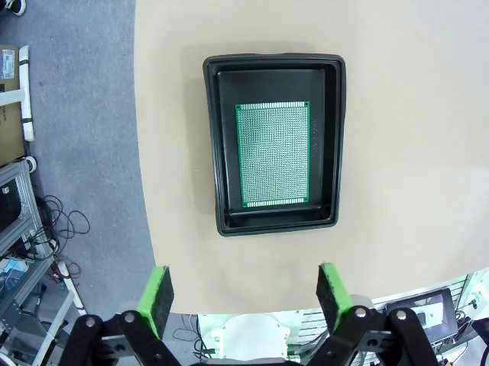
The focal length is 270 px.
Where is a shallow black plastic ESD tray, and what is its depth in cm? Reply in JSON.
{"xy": [238, 79], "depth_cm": 26.7}
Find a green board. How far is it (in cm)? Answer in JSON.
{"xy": [272, 129], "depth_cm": 29.0}
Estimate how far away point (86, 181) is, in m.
1.198
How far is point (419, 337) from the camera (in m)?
0.076
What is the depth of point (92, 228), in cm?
129.8
